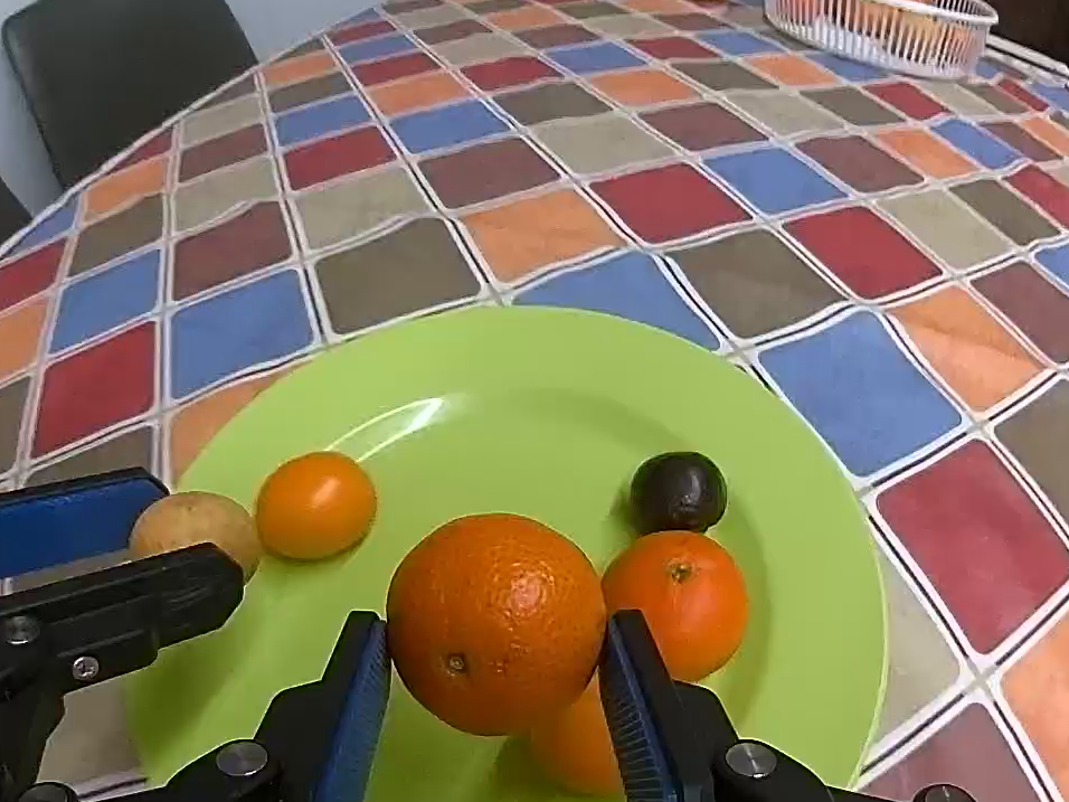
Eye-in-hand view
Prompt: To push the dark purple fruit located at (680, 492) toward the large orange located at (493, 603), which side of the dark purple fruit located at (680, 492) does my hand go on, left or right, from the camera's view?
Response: right

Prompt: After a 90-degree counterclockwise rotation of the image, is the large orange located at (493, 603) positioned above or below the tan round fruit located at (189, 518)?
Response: above

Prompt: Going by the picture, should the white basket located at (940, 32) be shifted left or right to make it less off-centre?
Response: left

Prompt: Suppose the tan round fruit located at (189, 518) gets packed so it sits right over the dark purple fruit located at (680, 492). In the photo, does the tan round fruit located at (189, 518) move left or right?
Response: right

